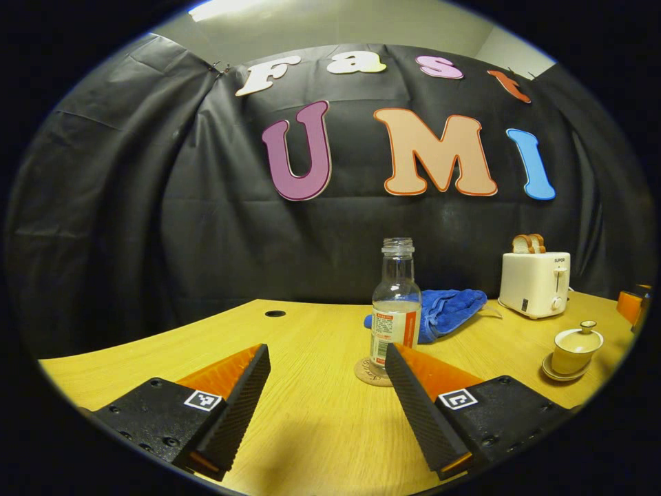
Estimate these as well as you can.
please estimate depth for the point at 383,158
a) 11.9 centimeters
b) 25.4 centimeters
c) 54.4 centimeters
c

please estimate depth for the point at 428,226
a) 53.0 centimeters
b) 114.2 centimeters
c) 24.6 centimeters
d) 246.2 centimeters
a

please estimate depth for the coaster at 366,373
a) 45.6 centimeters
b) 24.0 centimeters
b

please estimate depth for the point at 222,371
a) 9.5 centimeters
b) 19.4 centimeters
a

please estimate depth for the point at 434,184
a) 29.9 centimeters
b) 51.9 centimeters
b

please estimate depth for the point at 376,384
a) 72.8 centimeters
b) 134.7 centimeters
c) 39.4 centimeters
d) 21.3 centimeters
d

